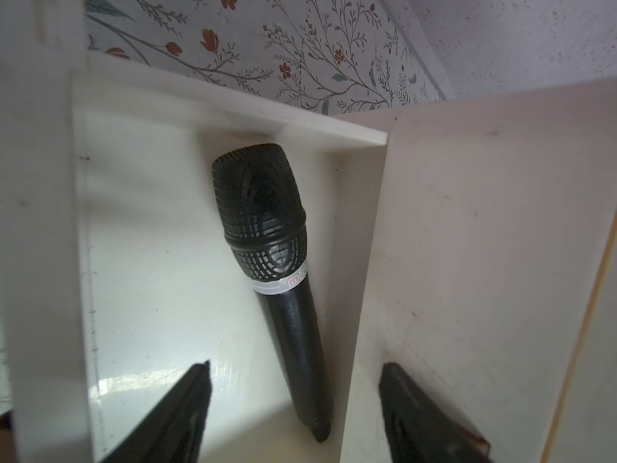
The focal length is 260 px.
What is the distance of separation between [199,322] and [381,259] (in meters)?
0.098

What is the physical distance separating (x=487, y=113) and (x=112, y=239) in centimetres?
15.1

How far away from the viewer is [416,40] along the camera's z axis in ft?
1.290

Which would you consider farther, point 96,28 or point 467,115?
point 96,28

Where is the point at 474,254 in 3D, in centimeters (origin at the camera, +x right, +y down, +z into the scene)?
(6.0, 0.8, 9.5)

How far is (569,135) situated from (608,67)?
550mm

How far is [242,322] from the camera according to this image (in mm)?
150

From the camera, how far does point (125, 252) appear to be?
0.361 ft

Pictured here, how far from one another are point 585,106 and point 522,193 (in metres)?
0.025

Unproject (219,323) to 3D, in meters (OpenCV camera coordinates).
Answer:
(-0.050, 0.048, 0.142)

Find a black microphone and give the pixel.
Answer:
(265, 225)

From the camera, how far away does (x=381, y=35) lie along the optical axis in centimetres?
33.9

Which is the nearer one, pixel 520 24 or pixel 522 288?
pixel 522 288

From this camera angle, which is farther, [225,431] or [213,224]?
[225,431]

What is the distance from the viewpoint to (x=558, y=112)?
7.7 centimetres

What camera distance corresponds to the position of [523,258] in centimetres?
8.4

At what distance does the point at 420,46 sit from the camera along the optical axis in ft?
1.316

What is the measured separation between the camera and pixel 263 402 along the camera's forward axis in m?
0.169
